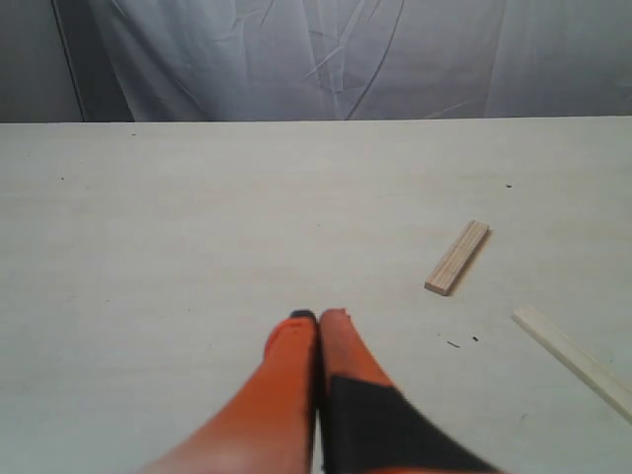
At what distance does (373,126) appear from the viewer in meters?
0.67

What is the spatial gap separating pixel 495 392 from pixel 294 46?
23.32 inches

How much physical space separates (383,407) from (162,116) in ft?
2.87

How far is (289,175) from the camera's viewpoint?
1.800ft

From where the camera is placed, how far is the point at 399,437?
67mm

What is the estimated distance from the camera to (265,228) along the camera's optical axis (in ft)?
1.52

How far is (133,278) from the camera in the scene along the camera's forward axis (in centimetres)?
40.0

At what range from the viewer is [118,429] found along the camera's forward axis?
0.29 meters

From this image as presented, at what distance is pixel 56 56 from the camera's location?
0.84 m

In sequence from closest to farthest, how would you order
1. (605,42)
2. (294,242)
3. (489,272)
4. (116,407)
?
(116,407) → (489,272) → (294,242) → (605,42)

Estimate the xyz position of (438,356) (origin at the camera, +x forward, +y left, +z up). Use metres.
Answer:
(0.341, -0.087, -0.099)

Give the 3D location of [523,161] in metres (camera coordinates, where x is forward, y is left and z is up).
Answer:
(0.590, -0.252, 0.065)

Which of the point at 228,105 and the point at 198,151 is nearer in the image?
the point at 198,151

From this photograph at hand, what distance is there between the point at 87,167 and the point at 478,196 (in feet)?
1.43

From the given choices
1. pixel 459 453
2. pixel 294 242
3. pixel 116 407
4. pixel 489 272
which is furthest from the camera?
pixel 294 242

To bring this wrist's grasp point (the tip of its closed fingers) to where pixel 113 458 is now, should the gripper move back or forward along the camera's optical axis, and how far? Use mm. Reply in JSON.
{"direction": "forward", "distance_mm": 157}

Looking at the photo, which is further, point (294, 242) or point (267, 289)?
point (294, 242)

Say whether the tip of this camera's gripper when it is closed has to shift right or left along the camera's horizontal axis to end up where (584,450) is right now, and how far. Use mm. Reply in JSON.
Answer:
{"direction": "right", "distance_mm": 156}

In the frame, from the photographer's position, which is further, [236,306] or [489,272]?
[489,272]

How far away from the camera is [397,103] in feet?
2.65

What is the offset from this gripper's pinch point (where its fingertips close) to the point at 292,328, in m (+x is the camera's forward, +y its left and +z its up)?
(-0.015, 0.006, 0.008)

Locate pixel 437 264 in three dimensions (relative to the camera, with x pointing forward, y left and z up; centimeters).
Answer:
(42.4, -10.7, -4.2)

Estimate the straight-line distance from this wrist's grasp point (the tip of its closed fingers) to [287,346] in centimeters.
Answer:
2.6

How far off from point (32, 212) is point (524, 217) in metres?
0.48

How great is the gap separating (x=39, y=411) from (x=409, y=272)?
0.929 ft

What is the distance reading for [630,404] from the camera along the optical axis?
312 millimetres

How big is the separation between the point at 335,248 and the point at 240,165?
7.34 inches
